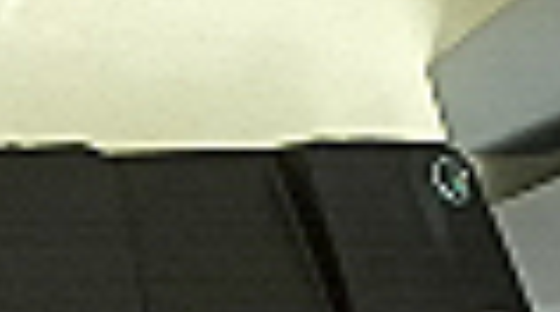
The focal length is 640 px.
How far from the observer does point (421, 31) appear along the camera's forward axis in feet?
3.999

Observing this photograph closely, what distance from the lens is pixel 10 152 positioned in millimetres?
495

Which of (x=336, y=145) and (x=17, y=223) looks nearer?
(x=17, y=223)

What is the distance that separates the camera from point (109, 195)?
1.672 feet

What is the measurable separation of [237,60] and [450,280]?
503mm

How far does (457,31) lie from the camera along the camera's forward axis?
1.273 meters

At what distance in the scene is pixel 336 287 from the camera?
58.5 cm

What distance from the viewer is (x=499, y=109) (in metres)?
1.085

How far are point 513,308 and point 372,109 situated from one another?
49.1 cm

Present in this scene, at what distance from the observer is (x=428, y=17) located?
4.076ft

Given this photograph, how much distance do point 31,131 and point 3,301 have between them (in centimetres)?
40.1

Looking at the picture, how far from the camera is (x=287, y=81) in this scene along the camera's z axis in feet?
3.359

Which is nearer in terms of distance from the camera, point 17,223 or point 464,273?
point 17,223

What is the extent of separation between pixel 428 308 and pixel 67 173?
13.95 inches

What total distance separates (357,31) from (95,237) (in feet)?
2.476

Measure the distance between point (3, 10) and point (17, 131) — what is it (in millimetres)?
169

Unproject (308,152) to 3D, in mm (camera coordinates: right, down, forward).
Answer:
(28, -3, 634)

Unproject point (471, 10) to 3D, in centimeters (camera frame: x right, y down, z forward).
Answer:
(38.4, -29.0, 131.4)

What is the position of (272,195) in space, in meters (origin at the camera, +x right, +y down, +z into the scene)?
(-0.007, 0.039, 0.641)

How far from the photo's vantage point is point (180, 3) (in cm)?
98.2
